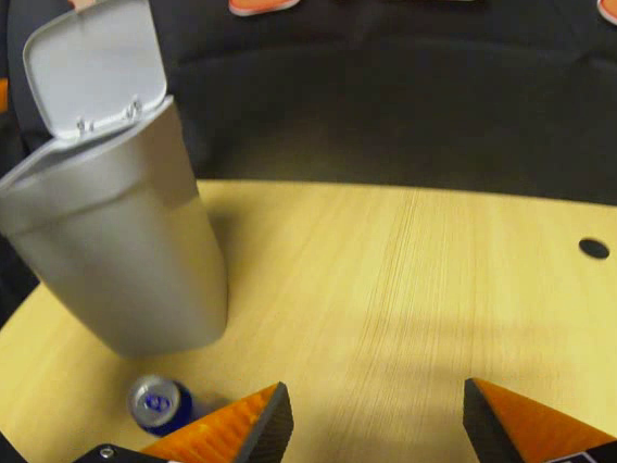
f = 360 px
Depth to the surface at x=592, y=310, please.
11.1 inches
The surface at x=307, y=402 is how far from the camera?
10.9 inches
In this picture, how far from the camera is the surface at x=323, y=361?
12.3 inches
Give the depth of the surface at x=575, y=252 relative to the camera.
14.2 inches
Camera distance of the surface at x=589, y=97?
13.3 inches
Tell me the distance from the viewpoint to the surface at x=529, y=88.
14.6 inches
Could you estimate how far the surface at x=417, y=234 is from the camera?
17.7 inches
